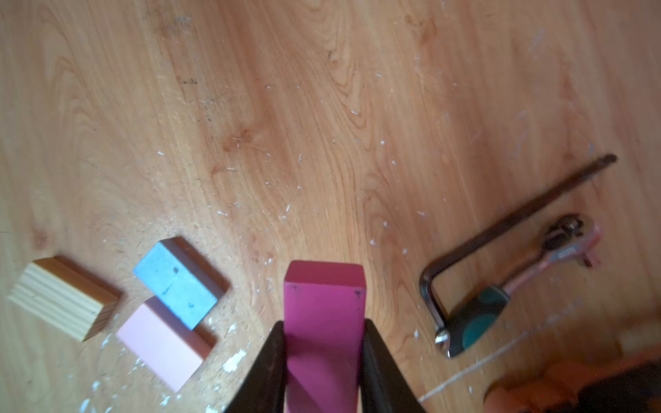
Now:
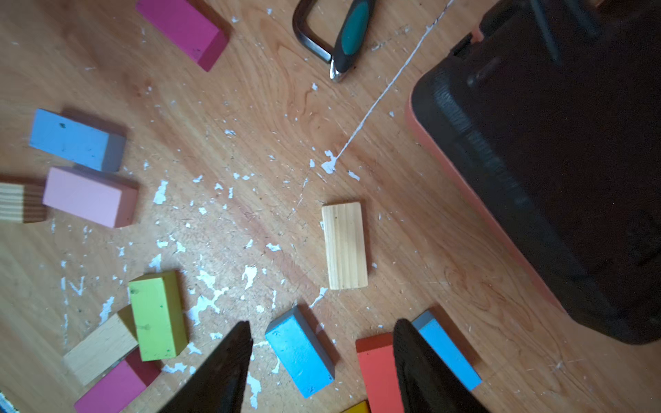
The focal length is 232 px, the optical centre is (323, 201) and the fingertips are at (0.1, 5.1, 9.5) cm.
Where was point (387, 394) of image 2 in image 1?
out of view
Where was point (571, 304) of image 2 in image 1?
out of view
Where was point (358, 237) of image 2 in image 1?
out of view
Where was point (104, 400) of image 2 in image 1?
out of view
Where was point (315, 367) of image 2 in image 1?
out of view
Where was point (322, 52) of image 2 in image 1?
[436, 314]
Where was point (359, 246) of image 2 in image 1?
out of view
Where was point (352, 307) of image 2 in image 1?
out of view
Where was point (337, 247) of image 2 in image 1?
out of view
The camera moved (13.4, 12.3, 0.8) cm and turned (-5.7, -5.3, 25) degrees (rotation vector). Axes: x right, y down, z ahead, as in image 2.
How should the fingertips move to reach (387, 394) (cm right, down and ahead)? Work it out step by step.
Same point in image 1: out of view, so can't triangulate
Depth by eye ~ 17.7 cm
Right of the camera ~ 4.9 cm
Down from the camera ~ 13.8 cm
Offset = (right, down, depth) - fingertips = (4.9, 13.8, 17.7) - (0.1, 5.1, 9.5) = (4.8, 8.7, 8.2) cm
Between the fingers? no
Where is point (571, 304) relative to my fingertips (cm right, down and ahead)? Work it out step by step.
Same point in image 1: out of view, so can't triangulate
Depth by eye ~ 14.4 cm
Right of the camera ~ 15.5 cm
Down from the camera ~ 6.0 cm
Offset = (right, down, depth) - fingertips = (15.5, 6.0, 14.4) - (0.1, 5.1, 9.5) = (15.4, 0.9, 4.9) cm
Between the fingers? no
